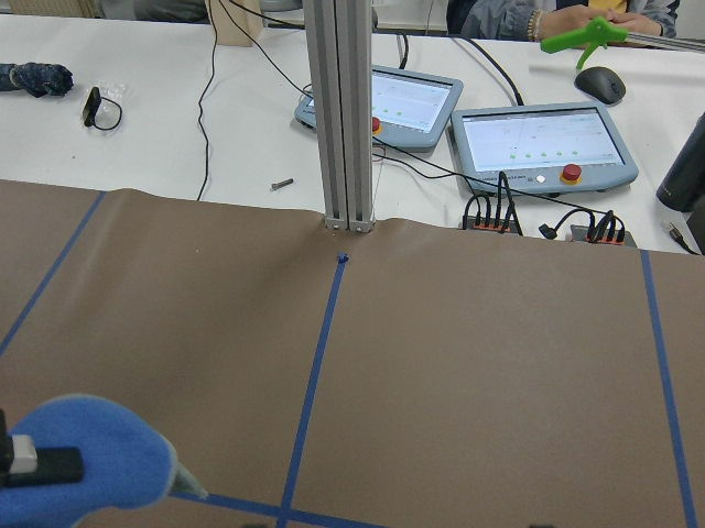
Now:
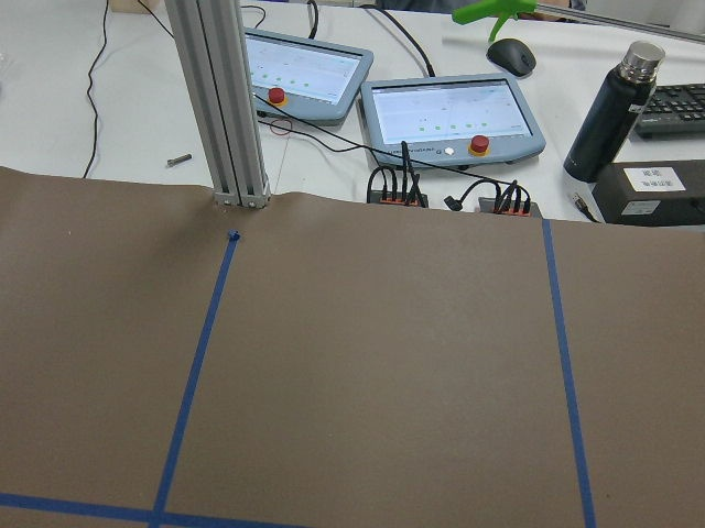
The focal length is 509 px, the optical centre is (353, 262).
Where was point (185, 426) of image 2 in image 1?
[306, 432]
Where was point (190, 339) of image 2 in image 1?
[306, 352]
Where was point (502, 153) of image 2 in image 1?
[594, 181]
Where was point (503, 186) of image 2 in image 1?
[598, 215]
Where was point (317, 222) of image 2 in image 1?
[419, 247]
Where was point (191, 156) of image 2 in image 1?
[293, 181]
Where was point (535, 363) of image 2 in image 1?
[637, 392]
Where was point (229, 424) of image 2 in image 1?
[345, 432]
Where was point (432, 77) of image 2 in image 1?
[521, 106]
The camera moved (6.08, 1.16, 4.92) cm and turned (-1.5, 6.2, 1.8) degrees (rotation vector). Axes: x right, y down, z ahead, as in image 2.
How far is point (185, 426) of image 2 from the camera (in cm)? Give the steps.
Match in image 1: (306, 432)
Lens distortion: small
Corrected for the turn = (306, 432) rotated by (1.5, -6.2, -1.8) degrees = (256, 422)
Shift in x = 256 - 185 = 71 px
Pixels from centre = 256 - 353 = -97 px
Depth = (focal length * move right - pixels from centre * move ahead) / shift = (509 * 6.08 - (-97) * 4.92) / 71 = (3094.72 - (-477.24)) / 71 = 3571.96 / 71 = 50.3 cm
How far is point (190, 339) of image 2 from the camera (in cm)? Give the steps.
Match in image 1: (306, 352)
Lens distortion: small
Corrected for the turn = (306, 352) rotated by (1.5, -6.2, -1.8) degrees = (253, 342)
Shift in x = 253 - 190 = 63 px
Pixels from centre = 253 - 353 = -100 px
Depth = (focal length * move right - pixels from centre * move ahead) / shift = (509 * 6.08 - (-100) * 4.92) / 63 = (3094.72 - (-492)) / 63 = 3586.72 / 63 = 56.9 cm
